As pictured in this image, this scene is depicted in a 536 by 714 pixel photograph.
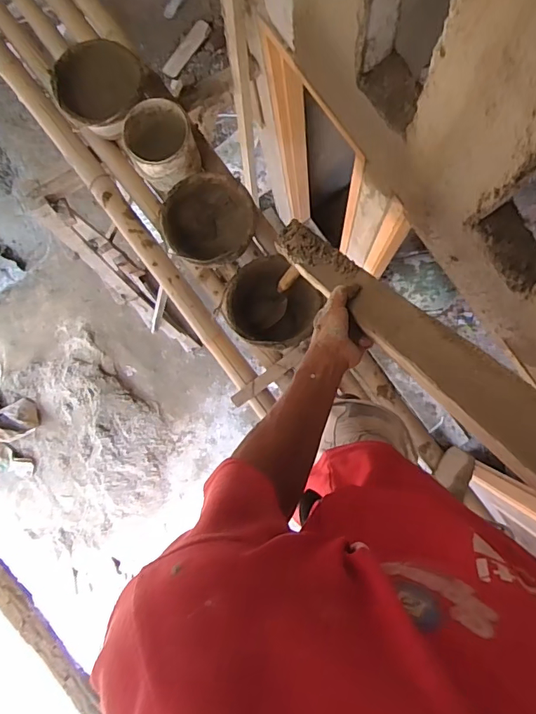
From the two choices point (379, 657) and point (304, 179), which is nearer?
point (379, 657)

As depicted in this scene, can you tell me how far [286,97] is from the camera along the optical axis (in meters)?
1.593

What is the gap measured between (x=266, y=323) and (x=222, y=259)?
0.694 feet

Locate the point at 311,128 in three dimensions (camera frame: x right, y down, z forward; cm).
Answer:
(20.4, -106.4, 215.8)

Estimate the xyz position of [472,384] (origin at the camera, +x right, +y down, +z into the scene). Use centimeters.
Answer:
(19.0, 2.5, 43.0)

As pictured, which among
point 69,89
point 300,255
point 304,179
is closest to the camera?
point 300,255

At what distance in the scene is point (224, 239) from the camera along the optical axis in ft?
4.442

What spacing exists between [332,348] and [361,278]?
11.7 cm

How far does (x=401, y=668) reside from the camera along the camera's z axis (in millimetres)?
175

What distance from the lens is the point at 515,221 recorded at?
939 millimetres

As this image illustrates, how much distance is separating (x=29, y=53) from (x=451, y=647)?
202.1cm

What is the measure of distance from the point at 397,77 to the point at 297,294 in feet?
1.816

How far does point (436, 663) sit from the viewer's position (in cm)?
18.0

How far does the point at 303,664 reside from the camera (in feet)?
0.557

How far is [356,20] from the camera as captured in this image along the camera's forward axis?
842mm

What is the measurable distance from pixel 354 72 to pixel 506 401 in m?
0.848

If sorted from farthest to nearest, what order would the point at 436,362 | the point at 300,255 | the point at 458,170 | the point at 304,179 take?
the point at 304,179
the point at 458,170
the point at 300,255
the point at 436,362

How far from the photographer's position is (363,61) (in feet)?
3.102

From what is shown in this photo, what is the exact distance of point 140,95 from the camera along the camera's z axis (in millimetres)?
1323

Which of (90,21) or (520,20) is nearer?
(520,20)

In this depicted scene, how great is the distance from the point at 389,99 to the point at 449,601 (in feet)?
3.349

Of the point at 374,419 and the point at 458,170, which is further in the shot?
the point at 458,170

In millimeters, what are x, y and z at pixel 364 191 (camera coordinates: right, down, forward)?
(285, -488, 1369)
